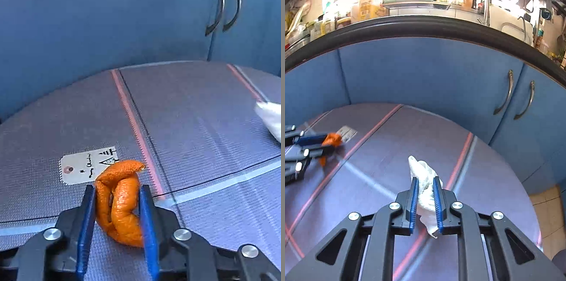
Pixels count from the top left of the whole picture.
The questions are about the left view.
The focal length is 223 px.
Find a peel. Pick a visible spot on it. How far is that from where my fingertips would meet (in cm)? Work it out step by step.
Where the fingertips would meet: pixel (117, 198), depth ≈ 13.1 cm
Peel: pixel (120, 208), depth ≈ 11.2 cm
Ahead = object depth - fingertip depth = 11.2 - 13.1 = -1.9 cm
Right of the fingertips ≈ 0.2 cm
Down from the fingertips ≈ 0.0 cm
Distance = √(ahead² + right² + down²) = √((-1.9)² + 0.2² + 0.0²) = 1.9 cm
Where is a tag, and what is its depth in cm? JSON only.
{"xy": [82, 167], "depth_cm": 15.9}
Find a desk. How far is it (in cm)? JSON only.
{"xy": [227, 234], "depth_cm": 12.3}
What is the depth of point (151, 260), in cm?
7.2
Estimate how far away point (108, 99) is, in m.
0.207
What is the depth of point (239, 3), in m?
0.299
